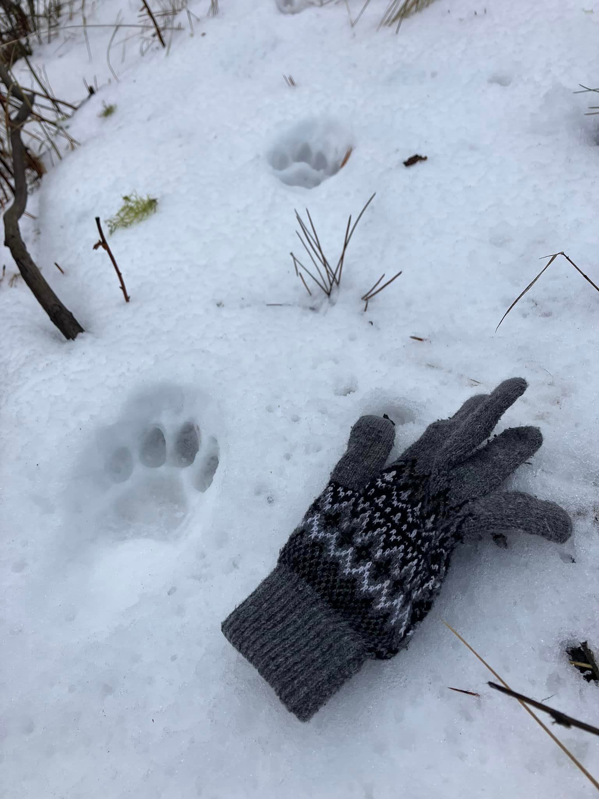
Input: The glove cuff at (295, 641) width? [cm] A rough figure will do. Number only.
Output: 7
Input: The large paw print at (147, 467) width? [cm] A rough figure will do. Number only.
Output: 8
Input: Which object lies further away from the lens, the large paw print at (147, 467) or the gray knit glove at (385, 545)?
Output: large paw print
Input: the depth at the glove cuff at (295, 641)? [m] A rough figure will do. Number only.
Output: 0.35
